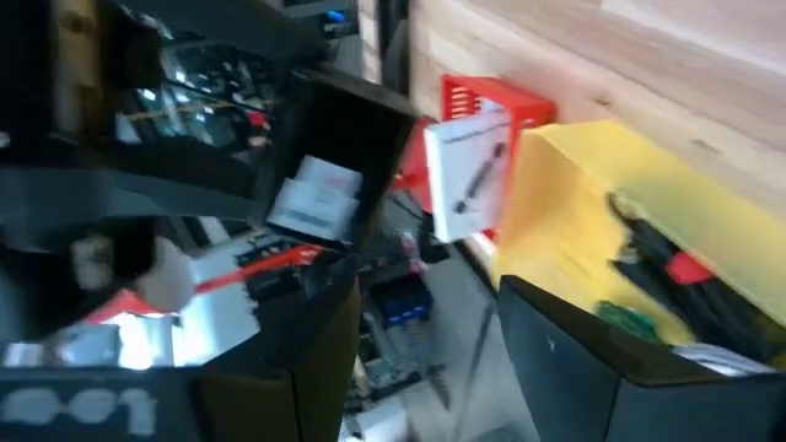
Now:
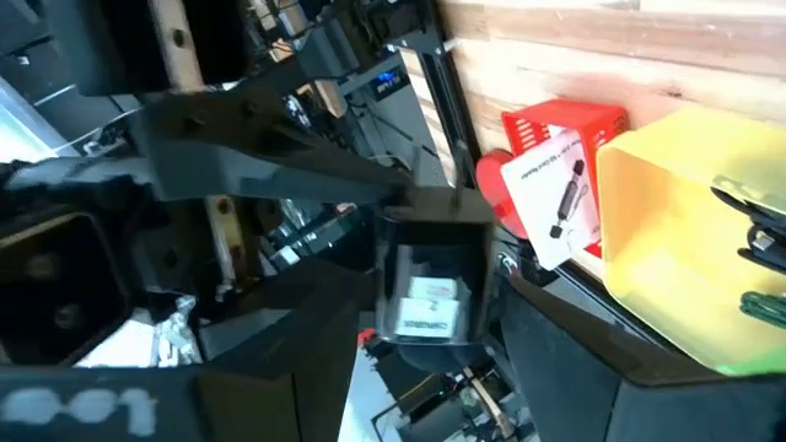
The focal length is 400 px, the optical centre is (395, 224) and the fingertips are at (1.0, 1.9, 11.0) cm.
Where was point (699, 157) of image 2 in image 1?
[607, 165]
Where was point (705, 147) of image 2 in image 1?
[615, 157]
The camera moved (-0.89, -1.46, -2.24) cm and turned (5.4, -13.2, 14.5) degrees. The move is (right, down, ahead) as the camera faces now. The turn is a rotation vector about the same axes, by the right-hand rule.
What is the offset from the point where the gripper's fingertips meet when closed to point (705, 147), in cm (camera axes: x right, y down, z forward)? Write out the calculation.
Match in image 1: (615, 157)
Lens distortion: small
Corrected for the turn = (615, 157) rotated by (-5.4, 13.2, -14.5) degrees = (723, 114)
Disparity in y = 114 - 147 = -33 px
Pixels from centre = 114 - 224 = -110 px
Depth = (focal length * move down - pixels from centre * move ahead) / disparity = (400 * (-1.46) - (-110) * (-2.24)) / (-33) = (-584 - 246.4) / (-33) = -830.4 / (-33) = 25.2 cm
Right of the camera ~ 19.9 cm
Down from the camera ~ -4.9 cm
From the fingertips = (right, down, depth) - fingertips = (19.9, -4.9, 25.2) - (1.0, 1.9, 11.0) = (18.9, -6.8, 14.2) cm
Would closing now pinch that exact spot? no
